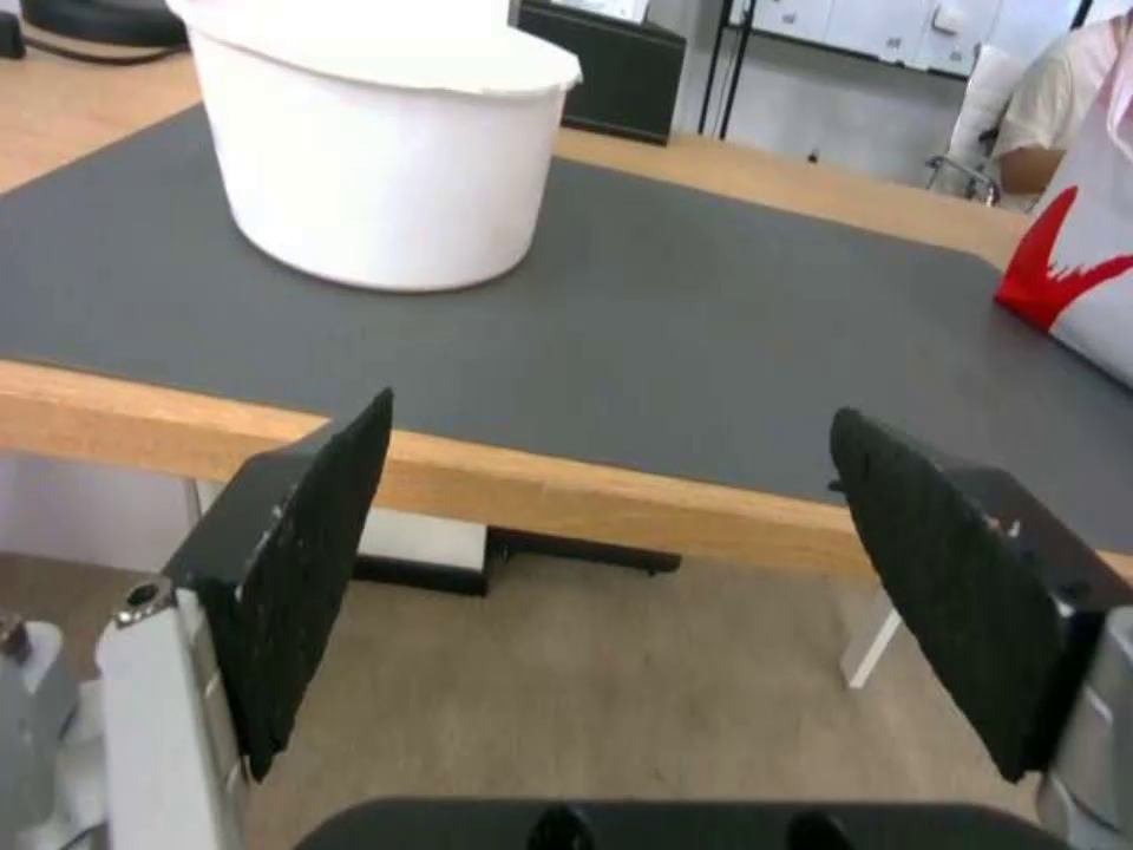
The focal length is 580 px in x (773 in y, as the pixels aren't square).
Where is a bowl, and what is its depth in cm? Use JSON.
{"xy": [378, 178], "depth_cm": 28.2}
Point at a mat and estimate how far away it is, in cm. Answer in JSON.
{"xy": [661, 320], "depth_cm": 36.9}
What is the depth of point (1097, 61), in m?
1.722
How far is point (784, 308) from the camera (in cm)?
41.8
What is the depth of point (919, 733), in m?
1.161
